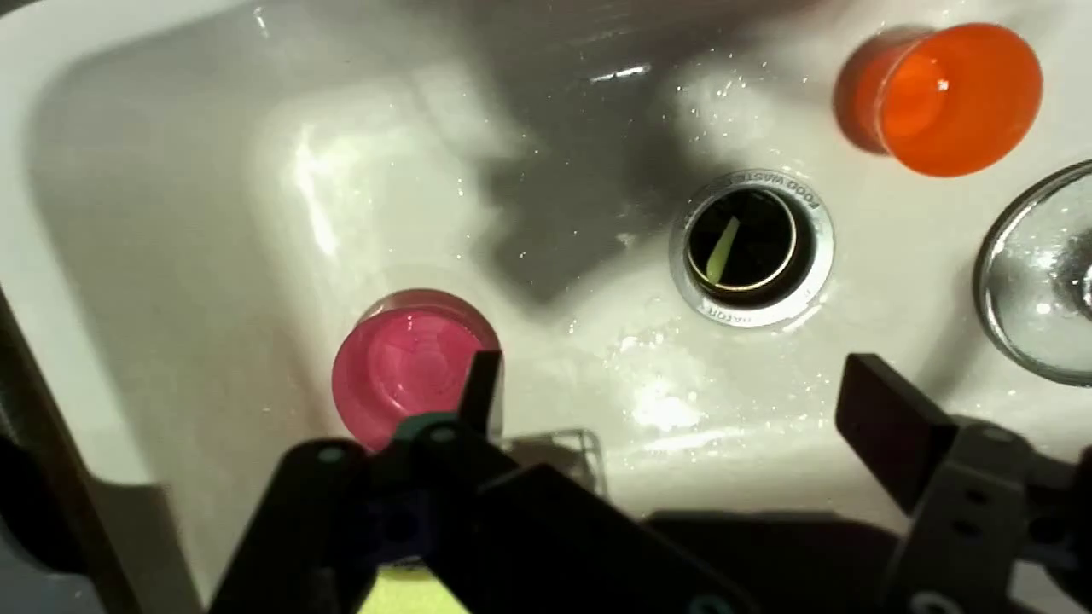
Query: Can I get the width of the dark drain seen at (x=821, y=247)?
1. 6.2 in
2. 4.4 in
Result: 2
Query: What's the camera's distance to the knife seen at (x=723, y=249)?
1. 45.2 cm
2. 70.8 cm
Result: 1
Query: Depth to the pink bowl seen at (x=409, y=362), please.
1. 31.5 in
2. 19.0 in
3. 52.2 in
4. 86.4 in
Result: 2
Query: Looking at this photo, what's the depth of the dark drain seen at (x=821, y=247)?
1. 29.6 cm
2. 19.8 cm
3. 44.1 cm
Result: 3
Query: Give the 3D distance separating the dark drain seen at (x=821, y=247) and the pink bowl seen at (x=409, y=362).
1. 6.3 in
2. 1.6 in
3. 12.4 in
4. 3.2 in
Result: 3
